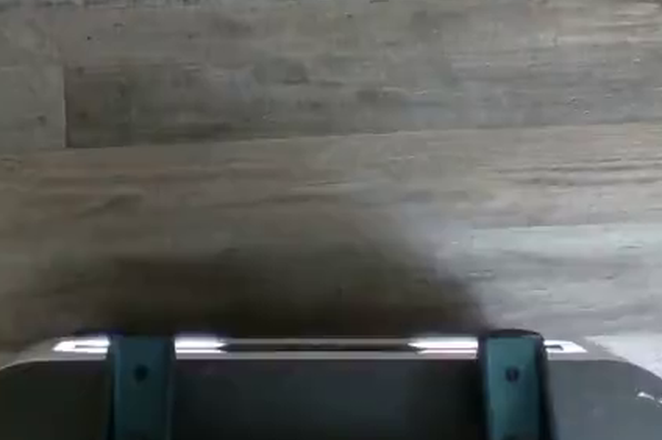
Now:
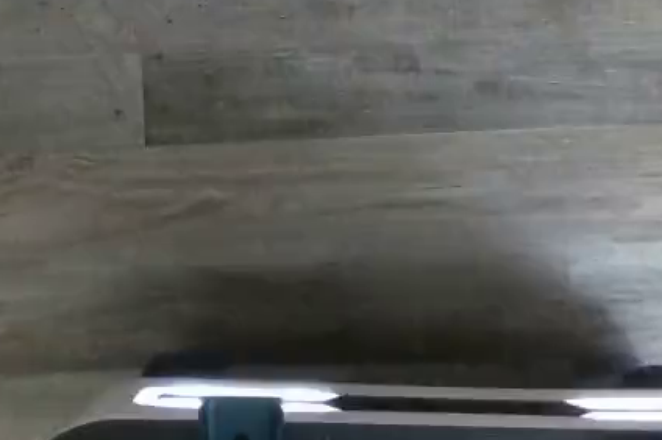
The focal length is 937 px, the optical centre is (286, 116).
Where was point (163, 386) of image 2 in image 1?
[79, 340]
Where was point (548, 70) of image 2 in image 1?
[417, 83]
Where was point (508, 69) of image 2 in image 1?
[383, 81]
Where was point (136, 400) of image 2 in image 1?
[56, 348]
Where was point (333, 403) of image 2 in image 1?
[220, 348]
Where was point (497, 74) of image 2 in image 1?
[374, 85]
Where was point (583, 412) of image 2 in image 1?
[418, 350]
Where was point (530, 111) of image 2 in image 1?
[402, 117]
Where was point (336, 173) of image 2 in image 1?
[236, 172]
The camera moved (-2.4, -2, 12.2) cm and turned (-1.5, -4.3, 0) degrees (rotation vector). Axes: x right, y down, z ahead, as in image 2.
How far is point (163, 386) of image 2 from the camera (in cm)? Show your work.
Match in image 1: (79, 340)
Lens distortion: small
Without the rotation = (79, 340) rotated by (1.5, 4.3, 0) degrees = (153, 311)
Parallax in y = 311 − 386 = -75 px
Pixels from centre = 311 − 116 = 195 px
Depth = (focal length × move down − pixels from centre × move ahead) ÷ parallax = (937 × (-2) − 195 × 12.2) ÷ (-75) = (-1874 − 2379) ÷ (-75) = -4253 ÷ (-75) = 56.7 cm
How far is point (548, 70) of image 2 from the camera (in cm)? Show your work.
Match in image 1: (417, 83)
Lens distortion: small
Without the rotation = (417, 83) rotated by (1.5, 4.3, 0) degrees = (490, 58)
Parallax in x = 490 − 548 = -58 px
Pixels from centre = 490 − 286 = 204 px
Depth = (focal length × move right − pixels from centre × move ahead) ÷ parallax = (937 × (-2.4) − 204 × 12.2) ÷ (-58) = (-2248.8 − 2488.8) ÷ (-58) = -4737.6 ÷ (-58) = 81.7 cm
